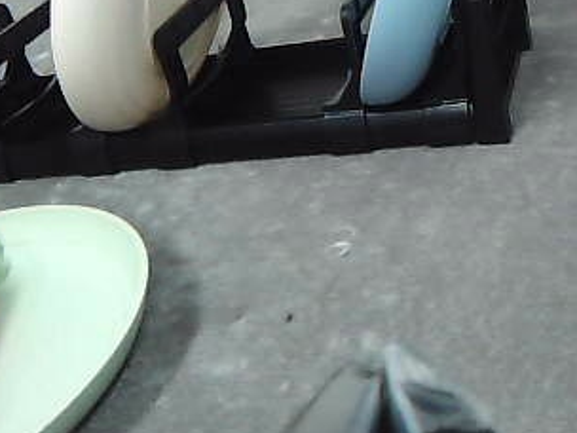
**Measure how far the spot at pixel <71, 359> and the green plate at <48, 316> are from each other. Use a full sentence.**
A straight line from the spot at pixel <71, 359> to the green plate at <48, 316> would be 1.6 in long.

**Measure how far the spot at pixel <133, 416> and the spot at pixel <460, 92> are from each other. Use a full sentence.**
A straight line from the spot at pixel <133, 416> to the spot at pixel <460, 92> would be 8.5 in long.

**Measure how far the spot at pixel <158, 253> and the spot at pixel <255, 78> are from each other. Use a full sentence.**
A straight line from the spot at pixel <158, 253> to the spot at pixel <255, 78> would be 6.3 in long.

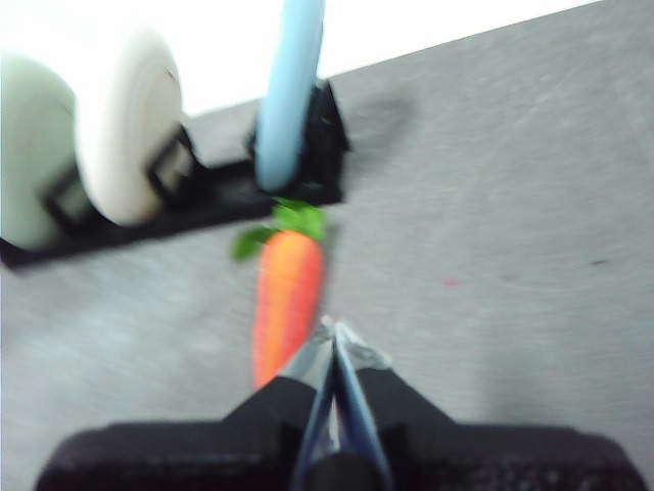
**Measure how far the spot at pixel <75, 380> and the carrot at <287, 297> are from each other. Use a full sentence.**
A straight line from the spot at pixel <75, 380> to the carrot at <287, 297> would be 7.2 in long.

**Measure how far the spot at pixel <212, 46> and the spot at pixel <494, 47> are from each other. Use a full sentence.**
A straight line from the spot at pixel <212, 46> to the spot at pixel <494, 47> would be 16.7 in long.

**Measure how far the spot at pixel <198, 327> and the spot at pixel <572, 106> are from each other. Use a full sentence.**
A straight line from the spot at pixel <198, 327> to the spot at pixel <572, 106> would be 15.1 in long.

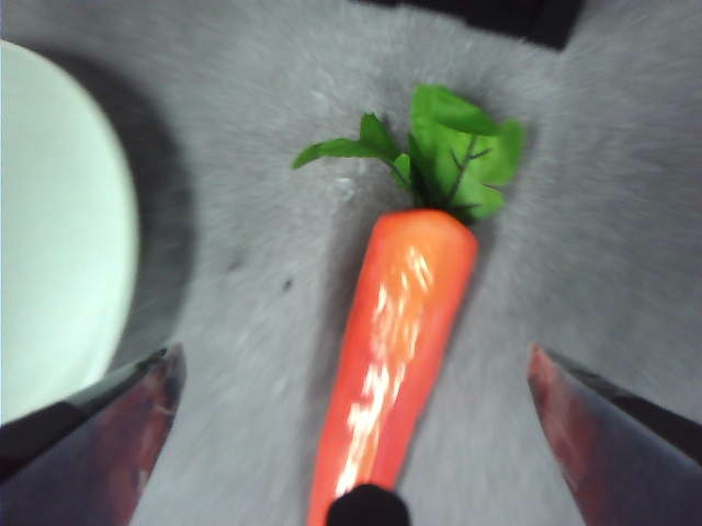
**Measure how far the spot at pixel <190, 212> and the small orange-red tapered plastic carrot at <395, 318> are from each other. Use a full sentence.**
A straight line from the spot at pixel <190, 212> to the small orange-red tapered plastic carrot at <395, 318> would be 4.2 in long.

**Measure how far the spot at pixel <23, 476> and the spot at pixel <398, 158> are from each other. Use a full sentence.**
A straight line from the spot at pixel <23, 476> to the spot at pixel <398, 158> would be 5.5 in long.

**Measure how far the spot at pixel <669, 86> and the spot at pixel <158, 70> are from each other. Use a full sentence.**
A straight line from the spot at pixel <669, 86> to the spot at pixel <158, 70> would be 8.5 in long.

